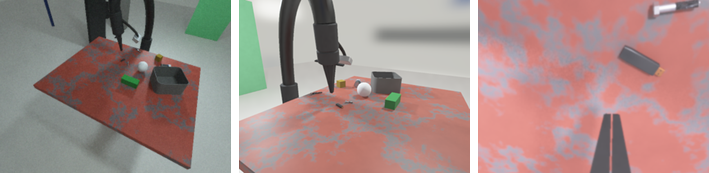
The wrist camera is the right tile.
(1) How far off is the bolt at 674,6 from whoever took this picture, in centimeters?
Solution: 13.6 centimeters
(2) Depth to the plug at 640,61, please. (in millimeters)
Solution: 162 millimeters
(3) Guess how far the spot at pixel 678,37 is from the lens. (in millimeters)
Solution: 153 millimeters
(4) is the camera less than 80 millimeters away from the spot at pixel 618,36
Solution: no
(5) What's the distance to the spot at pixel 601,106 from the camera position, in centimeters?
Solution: 20.0 centimeters
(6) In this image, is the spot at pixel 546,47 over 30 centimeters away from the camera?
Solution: no
